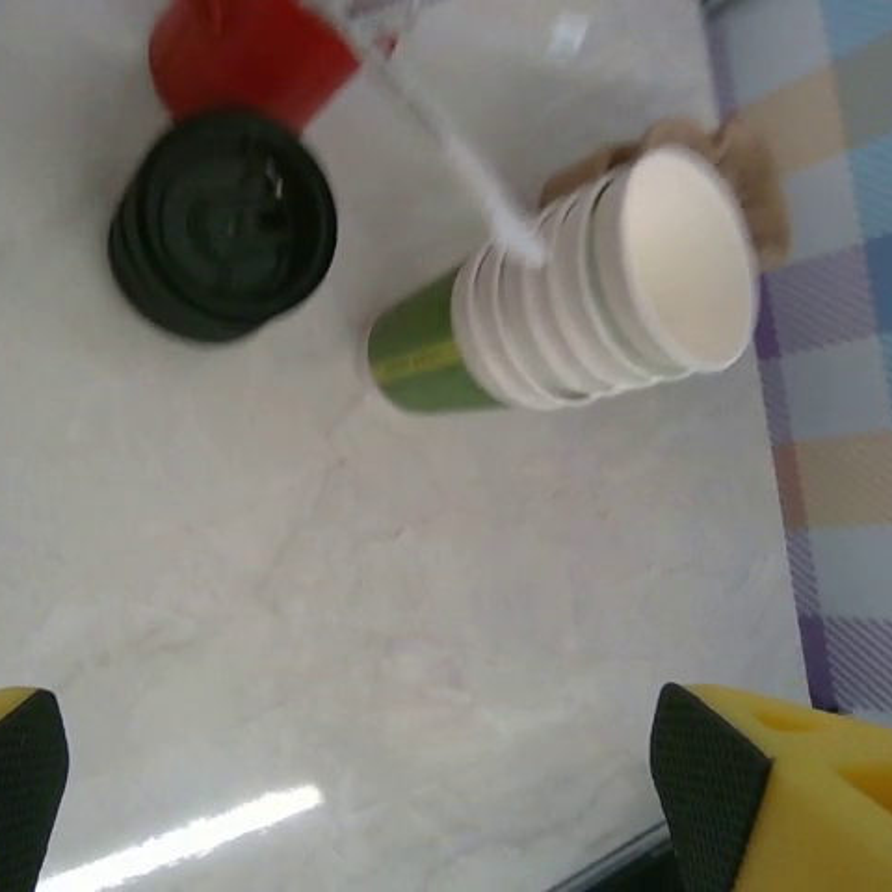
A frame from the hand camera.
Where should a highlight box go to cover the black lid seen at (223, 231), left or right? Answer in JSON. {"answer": "left"}
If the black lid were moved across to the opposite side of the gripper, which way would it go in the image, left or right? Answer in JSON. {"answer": "right"}
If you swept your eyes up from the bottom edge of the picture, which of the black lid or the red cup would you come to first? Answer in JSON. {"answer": "the black lid"}
